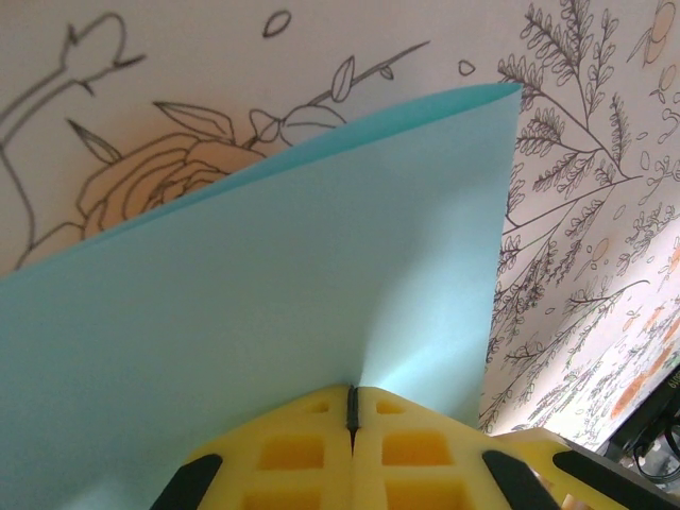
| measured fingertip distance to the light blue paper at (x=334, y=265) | 40 mm |
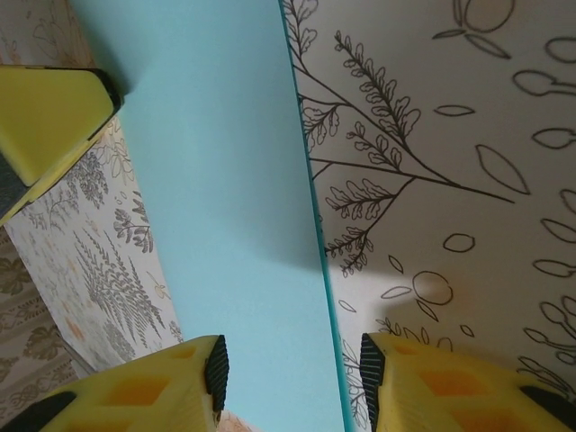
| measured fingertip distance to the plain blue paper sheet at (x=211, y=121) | 71 mm |
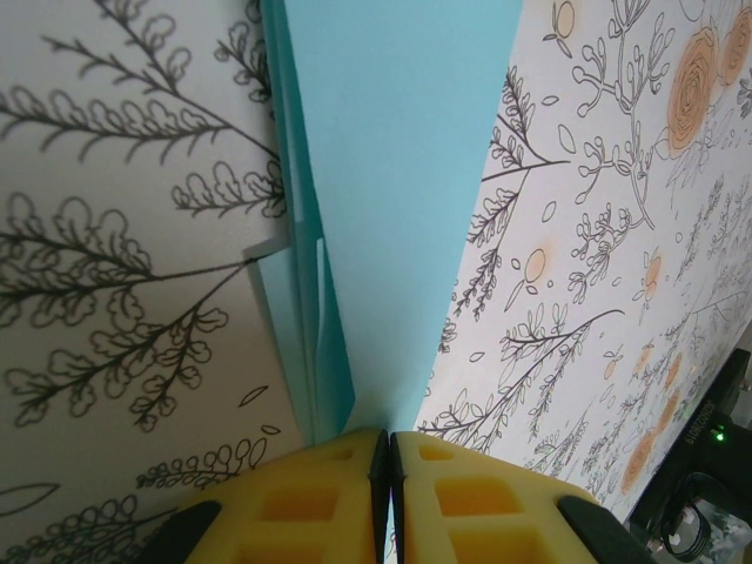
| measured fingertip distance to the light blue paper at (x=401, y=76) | 70 mm |
